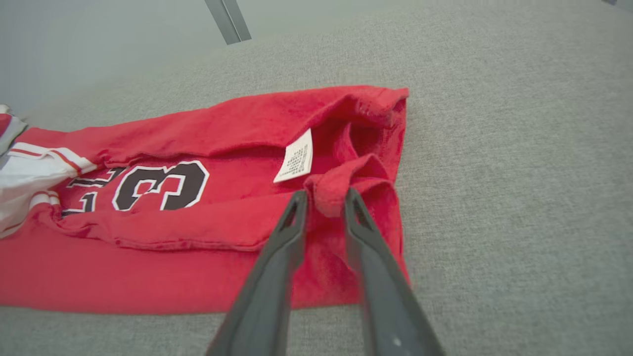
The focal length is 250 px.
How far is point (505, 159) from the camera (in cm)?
14.5
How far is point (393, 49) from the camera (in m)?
0.241
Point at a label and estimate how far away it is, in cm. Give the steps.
Pixel: (295, 156)
Edges: (290, 179), (310, 128)
Apparent span = sqrt((310 - 290)^2 + (179 - 128)^2) = 55 px
True span: about 3.4 cm
Depth = focal length * true span / apparent span = 250 * 3.4 / 55 = 15.5 cm
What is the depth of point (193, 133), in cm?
19.2
